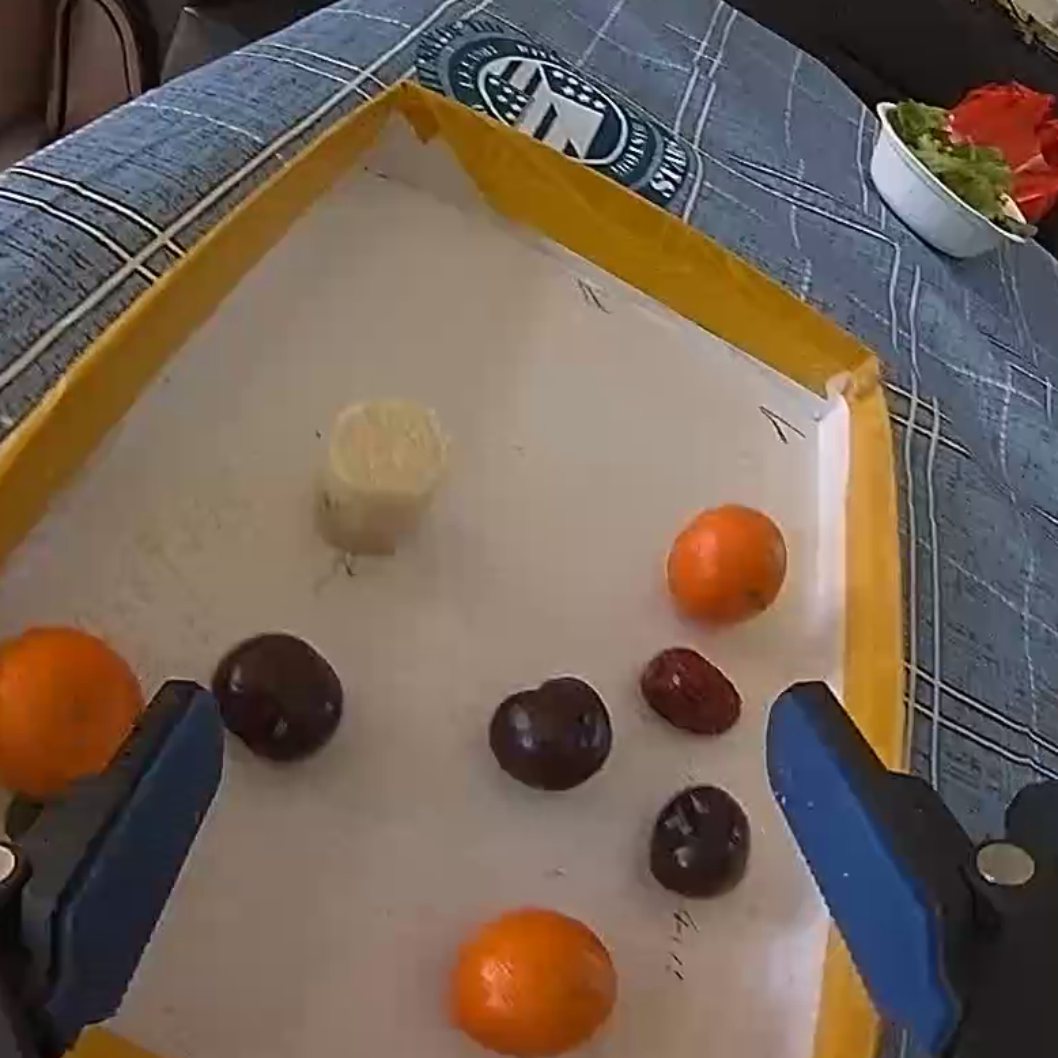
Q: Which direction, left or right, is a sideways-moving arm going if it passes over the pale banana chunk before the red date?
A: right
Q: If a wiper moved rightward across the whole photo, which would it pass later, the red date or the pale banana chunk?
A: the red date
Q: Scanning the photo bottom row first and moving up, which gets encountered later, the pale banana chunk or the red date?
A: the pale banana chunk
